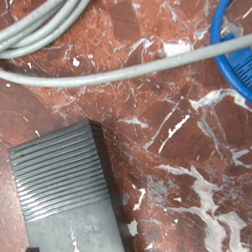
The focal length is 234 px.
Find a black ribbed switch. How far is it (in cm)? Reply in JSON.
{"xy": [72, 213], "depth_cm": 15.5}
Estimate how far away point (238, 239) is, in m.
0.15
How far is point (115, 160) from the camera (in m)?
0.18
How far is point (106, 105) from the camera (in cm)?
18.1
